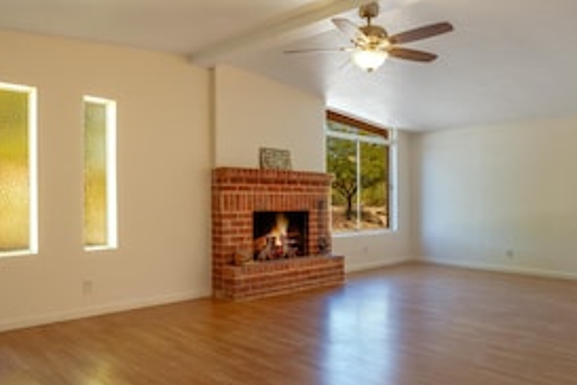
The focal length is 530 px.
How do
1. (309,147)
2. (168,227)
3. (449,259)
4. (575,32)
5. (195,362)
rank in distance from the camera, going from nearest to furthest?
(195,362)
(575,32)
(168,227)
(309,147)
(449,259)

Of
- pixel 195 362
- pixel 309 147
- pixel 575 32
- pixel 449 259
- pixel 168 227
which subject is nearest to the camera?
pixel 195 362

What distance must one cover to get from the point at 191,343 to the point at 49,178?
1.97 meters

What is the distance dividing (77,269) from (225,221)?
1617 mm

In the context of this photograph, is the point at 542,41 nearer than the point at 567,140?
Yes

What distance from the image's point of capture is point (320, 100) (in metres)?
7.25

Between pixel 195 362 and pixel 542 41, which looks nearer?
pixel 195 362

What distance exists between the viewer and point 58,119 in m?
4.66

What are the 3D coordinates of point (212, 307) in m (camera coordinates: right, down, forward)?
(-0.77, 1.14, 5.21)

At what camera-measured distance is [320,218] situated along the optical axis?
7.02 m

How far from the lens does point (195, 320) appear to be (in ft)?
15.4

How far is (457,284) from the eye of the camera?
668cm

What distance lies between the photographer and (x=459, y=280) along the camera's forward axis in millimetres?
7009

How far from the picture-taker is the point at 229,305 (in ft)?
17.5

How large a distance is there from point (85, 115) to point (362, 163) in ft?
15.5

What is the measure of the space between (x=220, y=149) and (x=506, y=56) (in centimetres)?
305

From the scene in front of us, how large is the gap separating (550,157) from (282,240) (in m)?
3.87

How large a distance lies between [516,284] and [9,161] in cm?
586

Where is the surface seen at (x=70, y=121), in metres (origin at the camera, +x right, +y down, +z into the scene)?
(-1.99, -0.64, 4.74)

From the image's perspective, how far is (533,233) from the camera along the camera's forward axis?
24.8 ft

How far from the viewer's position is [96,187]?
5.11m

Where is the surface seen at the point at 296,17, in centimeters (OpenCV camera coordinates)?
(5, -143, 440)

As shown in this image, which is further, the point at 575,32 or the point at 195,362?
the point at 575,32
